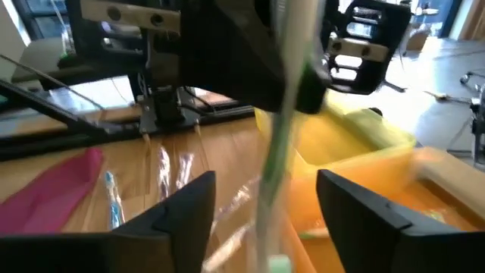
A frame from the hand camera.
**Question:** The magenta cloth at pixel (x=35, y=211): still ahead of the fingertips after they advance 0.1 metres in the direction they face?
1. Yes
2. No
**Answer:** 1

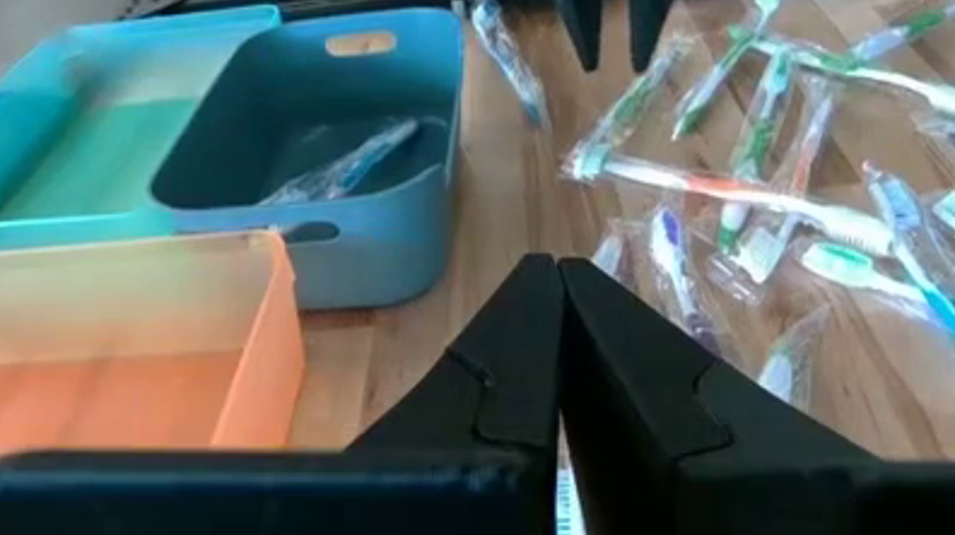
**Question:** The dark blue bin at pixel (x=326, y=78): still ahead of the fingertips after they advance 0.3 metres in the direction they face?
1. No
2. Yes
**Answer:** 2

